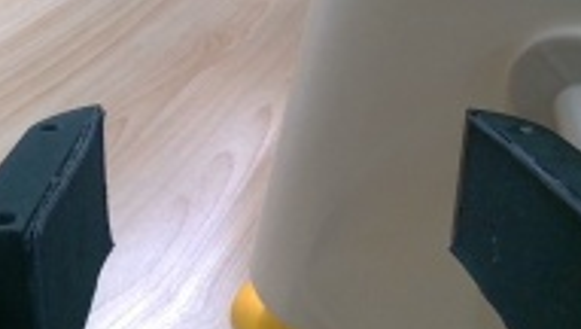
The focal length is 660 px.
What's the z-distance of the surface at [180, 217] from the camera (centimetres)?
35.6 centimetres
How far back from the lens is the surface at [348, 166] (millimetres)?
188 millimetres
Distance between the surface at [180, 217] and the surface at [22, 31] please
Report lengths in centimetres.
17.6 centimetres
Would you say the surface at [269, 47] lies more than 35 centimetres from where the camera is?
Yes
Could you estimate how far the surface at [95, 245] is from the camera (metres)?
0.094 metres
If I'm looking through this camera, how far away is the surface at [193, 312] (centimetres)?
32.4 centimetres
